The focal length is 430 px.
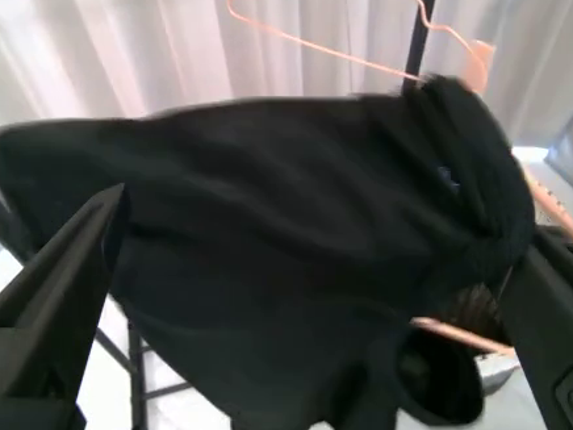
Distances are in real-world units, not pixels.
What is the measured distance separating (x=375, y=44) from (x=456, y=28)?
254 millimetres

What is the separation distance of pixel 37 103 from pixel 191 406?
3.009 feet

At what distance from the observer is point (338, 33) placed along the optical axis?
1138 mm

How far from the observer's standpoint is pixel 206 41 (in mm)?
1056

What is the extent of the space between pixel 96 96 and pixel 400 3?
0.833 m

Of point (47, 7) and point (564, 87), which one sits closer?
point (47, 7)

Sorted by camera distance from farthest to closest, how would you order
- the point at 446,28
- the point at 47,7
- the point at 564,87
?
1. the point at 564,87
2. the point at 446,28
3. the point at 47,7

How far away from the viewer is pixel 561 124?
1671 mm

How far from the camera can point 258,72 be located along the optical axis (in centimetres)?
116.8

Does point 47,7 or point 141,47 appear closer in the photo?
point 47,7

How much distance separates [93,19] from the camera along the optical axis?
0.948 metres

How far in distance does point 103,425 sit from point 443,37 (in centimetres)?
145.8

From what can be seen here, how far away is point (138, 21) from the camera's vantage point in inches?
38.61

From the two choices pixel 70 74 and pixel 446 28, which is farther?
pixel 446 28

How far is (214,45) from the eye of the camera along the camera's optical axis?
106.8 cm

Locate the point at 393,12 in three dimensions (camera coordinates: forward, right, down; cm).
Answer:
(113.8, 28.3, -53.7)

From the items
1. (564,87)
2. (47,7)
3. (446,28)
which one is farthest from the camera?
(564,87)

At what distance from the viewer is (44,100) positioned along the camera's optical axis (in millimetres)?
1060

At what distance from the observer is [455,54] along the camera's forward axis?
1303 millimetres

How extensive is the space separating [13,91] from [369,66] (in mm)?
953

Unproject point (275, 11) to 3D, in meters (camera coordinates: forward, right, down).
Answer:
(1.050, -0.028, -0.506)

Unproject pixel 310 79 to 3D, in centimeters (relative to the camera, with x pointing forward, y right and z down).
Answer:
(122.5, 6.9, -38.8)

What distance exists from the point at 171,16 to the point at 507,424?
51.95 inches
